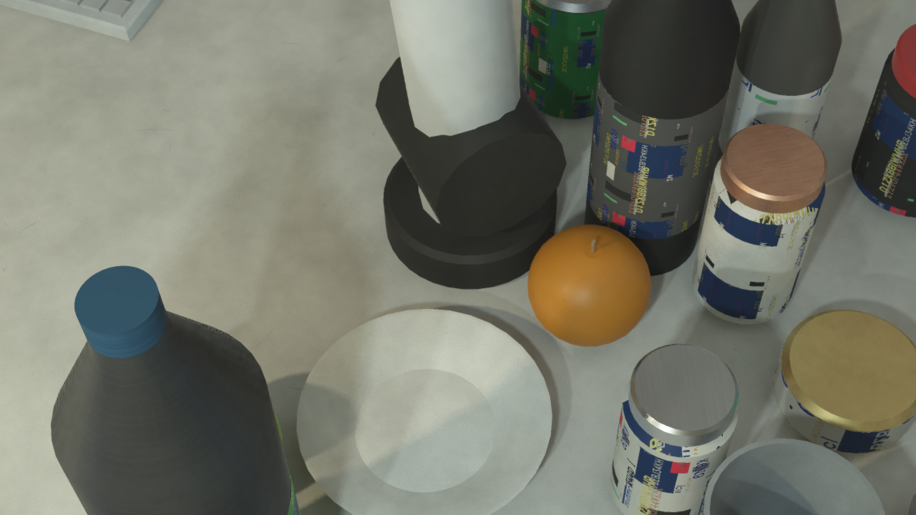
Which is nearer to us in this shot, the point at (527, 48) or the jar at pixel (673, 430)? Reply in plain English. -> That's the jar at pixel (673, 430).
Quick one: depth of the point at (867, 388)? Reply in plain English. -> Somewhere near 75.9 centimeters.
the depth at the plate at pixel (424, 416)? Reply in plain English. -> About 78.8 centimeters from the camera.
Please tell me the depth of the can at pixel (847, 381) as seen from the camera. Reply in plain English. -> About 76.2 centimeters.
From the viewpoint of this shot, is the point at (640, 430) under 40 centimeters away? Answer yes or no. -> no
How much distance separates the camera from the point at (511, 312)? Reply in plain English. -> It's roughly 83.8 centimeters from the lens.
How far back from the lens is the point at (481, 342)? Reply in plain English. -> It's roughly 80.5 centimeters from the lens.
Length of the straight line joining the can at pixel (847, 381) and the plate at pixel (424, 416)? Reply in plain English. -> Approximately 25.0 centimeters.
